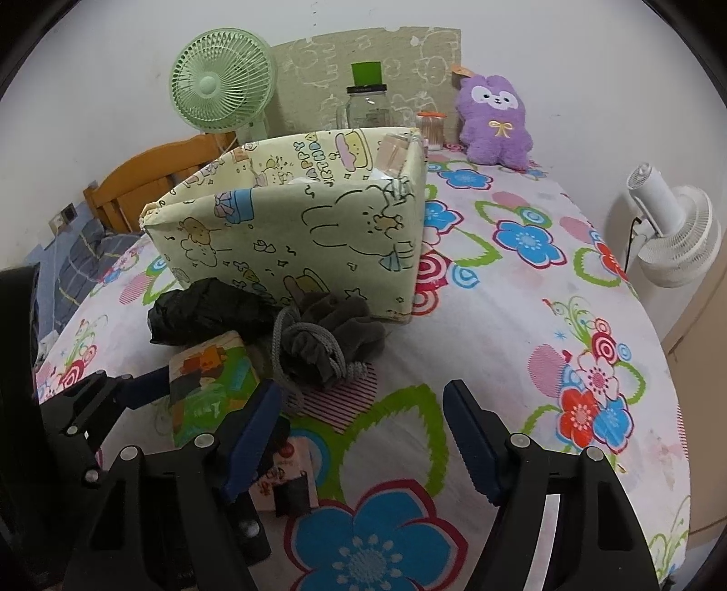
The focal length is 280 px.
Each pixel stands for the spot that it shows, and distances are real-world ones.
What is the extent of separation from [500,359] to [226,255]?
0.189 metres

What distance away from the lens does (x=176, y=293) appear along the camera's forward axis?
0.169 metres

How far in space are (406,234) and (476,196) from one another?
0.243 m

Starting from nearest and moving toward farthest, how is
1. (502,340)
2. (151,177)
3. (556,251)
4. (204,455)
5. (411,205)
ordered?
(204,455) → (411,205) → (502,340) → (556,251) → (151,177)

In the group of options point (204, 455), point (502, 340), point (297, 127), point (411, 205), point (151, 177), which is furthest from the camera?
point (151, 177)

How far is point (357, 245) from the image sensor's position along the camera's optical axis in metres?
0.144

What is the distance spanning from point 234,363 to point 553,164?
2.354 ft

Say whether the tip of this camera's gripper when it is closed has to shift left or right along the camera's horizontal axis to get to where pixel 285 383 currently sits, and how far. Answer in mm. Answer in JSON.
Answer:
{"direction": "left", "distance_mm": 41}

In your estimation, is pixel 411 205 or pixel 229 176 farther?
pixel 229 176

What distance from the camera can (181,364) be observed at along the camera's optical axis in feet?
0.470

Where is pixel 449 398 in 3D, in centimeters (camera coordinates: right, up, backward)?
(3.3, -3.2, -9.6)

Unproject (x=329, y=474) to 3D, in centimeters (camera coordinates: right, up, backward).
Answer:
(-1.6, -8.3, -12.4)

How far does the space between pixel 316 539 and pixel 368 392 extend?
88 mm

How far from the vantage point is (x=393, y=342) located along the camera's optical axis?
17.8 centimetres

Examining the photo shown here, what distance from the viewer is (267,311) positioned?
178mm

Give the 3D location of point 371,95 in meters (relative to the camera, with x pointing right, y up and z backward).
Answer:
(0.017, 0.366, -0.370)

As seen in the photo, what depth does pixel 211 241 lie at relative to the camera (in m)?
0.160

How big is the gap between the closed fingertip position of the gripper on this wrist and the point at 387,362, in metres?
0.041

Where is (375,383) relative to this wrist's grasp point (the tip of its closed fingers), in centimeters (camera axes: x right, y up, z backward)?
(0.7, -0.5, -3.0)

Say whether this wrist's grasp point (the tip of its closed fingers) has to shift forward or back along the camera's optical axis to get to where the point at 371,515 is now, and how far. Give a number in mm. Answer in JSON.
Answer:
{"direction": "back", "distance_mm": 22}

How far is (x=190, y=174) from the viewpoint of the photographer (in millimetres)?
652

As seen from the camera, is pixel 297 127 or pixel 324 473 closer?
pixel 324 473

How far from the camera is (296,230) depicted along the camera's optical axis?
0.144 meters

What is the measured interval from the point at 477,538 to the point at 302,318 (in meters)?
0.152

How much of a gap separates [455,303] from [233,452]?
6.71 inches

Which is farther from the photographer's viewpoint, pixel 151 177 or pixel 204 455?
pixel 151 177

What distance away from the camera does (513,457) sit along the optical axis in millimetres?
59
